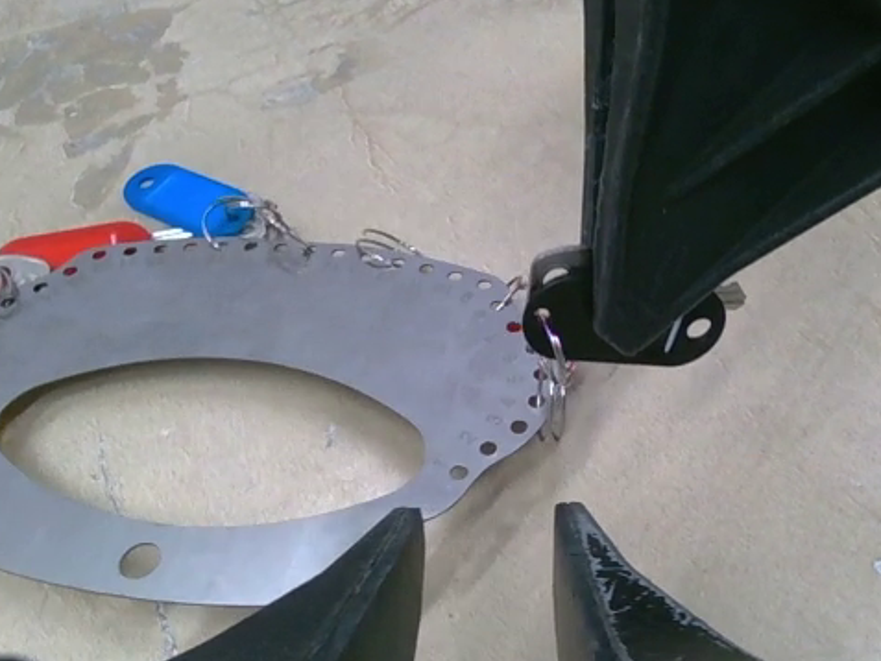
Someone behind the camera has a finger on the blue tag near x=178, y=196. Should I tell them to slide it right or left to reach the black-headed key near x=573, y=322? right
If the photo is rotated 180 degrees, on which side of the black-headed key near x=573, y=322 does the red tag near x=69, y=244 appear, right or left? right
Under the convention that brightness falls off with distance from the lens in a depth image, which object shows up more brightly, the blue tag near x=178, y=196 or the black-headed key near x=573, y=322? the black-headed key
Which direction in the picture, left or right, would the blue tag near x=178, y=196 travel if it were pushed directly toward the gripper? right
